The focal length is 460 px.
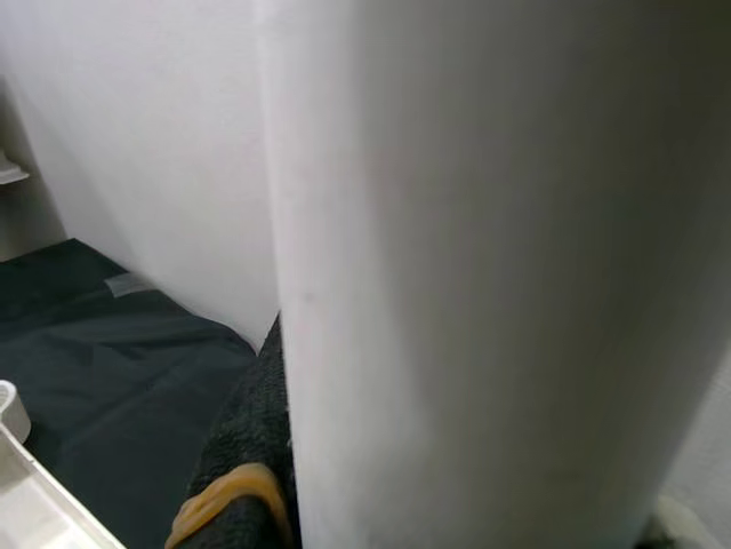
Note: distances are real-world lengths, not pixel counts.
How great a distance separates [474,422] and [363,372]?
14 millimetres

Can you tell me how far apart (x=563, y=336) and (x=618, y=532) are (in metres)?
0.035

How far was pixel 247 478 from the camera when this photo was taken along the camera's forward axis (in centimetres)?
6.2

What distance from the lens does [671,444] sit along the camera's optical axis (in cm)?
6.3

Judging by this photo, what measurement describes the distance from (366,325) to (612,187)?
2.8 cm

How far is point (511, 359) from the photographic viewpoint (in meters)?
0.047

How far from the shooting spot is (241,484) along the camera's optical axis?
0.201 ft

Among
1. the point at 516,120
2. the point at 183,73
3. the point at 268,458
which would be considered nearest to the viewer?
the point at 516,120

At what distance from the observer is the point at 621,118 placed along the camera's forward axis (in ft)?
0.128

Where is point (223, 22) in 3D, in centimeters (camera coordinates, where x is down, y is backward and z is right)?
(-18.1, -33.5, -10.4)

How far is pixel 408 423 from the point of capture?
0.052m

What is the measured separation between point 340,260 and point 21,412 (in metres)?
0.343

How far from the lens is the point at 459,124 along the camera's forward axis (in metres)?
0.040

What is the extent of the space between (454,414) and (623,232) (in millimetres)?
26

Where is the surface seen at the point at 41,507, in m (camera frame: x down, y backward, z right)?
(0.127, -0.239, -0.170)

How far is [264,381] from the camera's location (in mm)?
71

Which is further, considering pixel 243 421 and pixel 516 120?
pixel 243 421

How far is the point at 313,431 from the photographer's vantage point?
6.1cm

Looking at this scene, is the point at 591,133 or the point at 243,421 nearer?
the point at 591,133

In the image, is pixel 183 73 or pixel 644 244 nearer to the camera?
pixel 644 244

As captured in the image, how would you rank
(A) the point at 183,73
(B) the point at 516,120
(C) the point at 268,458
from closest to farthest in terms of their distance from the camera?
(B) the point at 516,120, (C) the point at 268,458, (A) the point at 183,73

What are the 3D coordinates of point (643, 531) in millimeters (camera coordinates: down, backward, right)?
(36, -62, 38)

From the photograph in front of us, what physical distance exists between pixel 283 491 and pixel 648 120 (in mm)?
63
